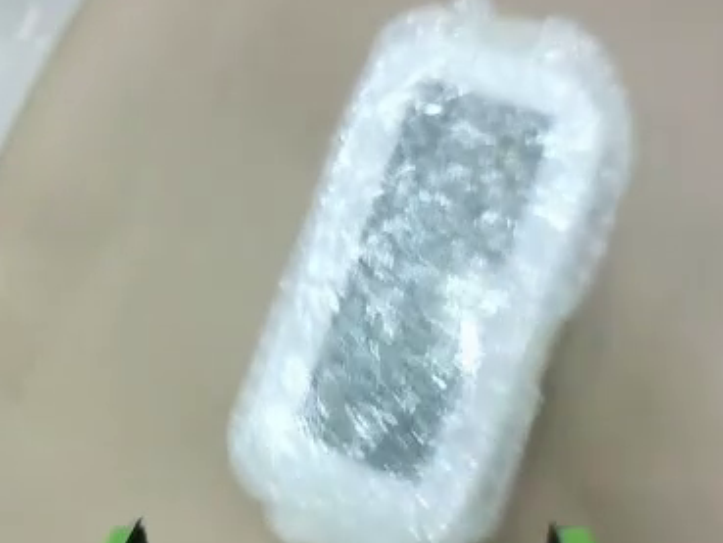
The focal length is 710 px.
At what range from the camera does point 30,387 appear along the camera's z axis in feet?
0.951

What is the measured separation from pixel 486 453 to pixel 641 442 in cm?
6.9

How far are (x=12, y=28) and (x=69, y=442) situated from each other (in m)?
0.179

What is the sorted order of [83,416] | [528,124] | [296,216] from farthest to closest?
[83,416]
[296,216]
[528,124]

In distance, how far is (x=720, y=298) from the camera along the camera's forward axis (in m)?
0.218

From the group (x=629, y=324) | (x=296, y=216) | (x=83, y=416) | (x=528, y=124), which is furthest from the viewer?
(x=83, y=416)

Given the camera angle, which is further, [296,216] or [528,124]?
[296,216]

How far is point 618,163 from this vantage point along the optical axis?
19.7cm

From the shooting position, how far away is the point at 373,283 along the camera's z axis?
19.7cm

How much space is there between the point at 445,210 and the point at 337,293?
38 mm

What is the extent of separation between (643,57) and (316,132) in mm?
122

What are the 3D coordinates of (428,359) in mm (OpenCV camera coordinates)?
(18, 24, 192)

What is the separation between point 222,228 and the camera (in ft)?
0.878

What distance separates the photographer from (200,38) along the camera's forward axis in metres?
0.276

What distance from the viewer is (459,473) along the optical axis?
18.8cm

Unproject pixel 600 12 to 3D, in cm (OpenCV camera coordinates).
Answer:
(8.6, -9.3, 23.4)

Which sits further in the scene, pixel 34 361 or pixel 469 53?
pixel 34 361

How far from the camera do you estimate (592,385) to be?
228 millimetres

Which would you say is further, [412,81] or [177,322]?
[177,322]

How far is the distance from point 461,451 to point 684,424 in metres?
0.087

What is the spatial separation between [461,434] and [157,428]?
138 millimetres

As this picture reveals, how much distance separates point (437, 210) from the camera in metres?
0.194

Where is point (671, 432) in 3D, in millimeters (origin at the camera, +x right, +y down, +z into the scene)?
(105, 52, 219)
